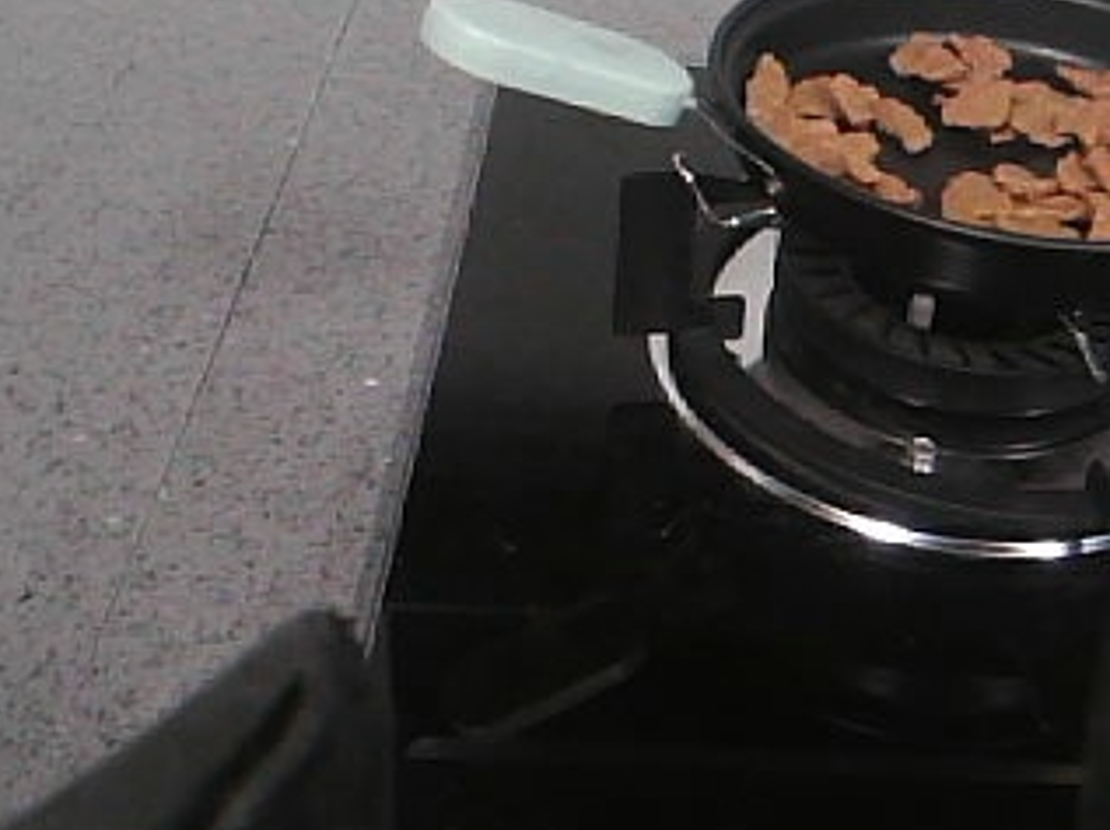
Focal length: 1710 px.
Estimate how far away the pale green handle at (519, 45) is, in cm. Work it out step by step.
Real size ≈ 6.2 cm
Opposite edges: (426, 19), (692, 95)
Size in pixels = √((692 - 426)² + (95 - 19)²) = 277 px
Distance = focal length × real size / size in pixels = 1710 × 6.2 / 277 = 38.3 cm
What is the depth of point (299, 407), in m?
0.458
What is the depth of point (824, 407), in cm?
45.1
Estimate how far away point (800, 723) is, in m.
0.382
